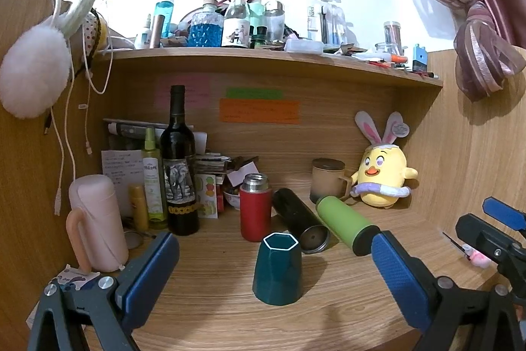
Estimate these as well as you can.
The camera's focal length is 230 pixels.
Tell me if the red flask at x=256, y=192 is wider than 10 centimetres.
No
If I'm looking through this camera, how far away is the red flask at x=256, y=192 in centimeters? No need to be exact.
Around 42 centimetres
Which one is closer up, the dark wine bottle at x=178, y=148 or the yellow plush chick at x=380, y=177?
The dark wine bottle
